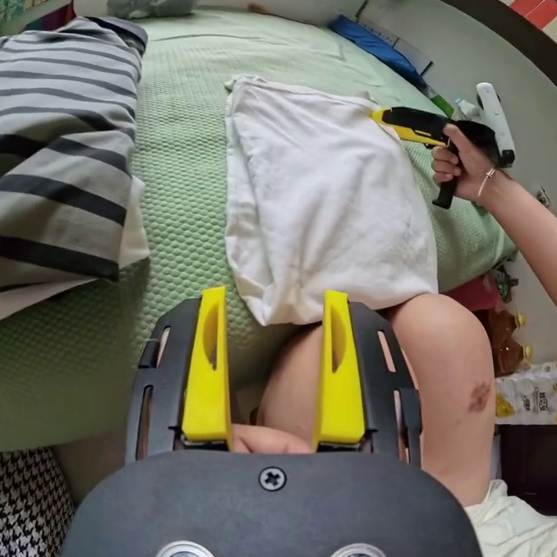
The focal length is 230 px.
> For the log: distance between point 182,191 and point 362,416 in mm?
about 253 mm
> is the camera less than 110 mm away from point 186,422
yes
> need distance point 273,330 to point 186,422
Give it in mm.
about 169 mm
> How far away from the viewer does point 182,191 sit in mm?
about 229 mm
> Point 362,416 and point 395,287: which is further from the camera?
point 395,287
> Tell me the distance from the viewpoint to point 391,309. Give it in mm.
about 281 mm
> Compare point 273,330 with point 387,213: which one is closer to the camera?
point 273,330
